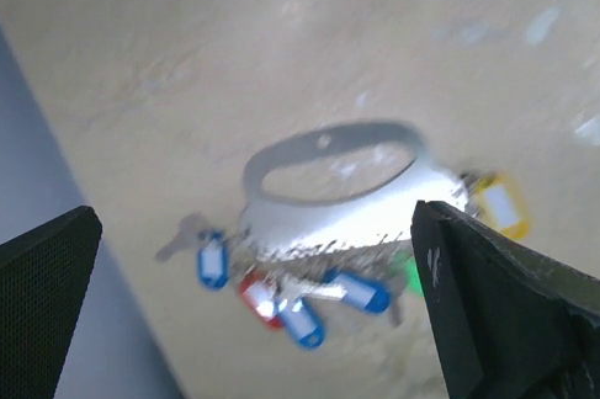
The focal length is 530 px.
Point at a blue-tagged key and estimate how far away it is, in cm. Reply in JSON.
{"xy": [367, 294], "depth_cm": 36.3}
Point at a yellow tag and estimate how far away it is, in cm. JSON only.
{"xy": [494, 193], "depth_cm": 33.0}
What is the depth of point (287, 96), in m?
0.337
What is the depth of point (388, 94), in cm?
32.4
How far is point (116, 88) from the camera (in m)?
0.360
